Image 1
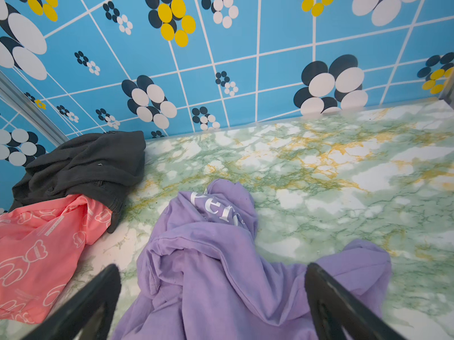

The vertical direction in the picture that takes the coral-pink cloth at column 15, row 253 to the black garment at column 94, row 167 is up.
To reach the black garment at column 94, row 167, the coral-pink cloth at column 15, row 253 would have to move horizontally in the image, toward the right.
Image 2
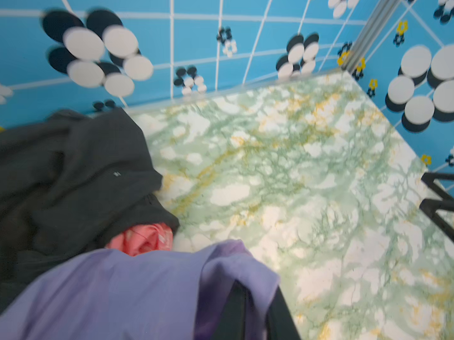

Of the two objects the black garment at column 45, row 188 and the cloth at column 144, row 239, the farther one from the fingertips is the black garment.
